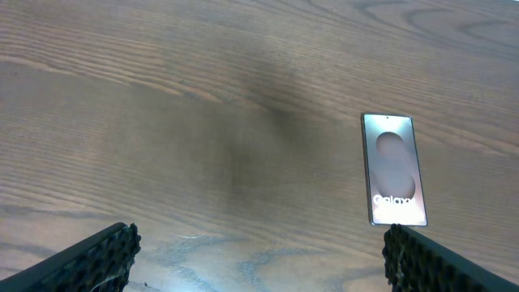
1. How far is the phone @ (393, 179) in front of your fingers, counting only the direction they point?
9.7 in
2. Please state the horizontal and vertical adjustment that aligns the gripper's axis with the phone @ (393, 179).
7.4 in right and 5.3 in down
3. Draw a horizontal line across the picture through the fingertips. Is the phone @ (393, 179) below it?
no
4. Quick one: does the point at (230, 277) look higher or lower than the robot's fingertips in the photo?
lower
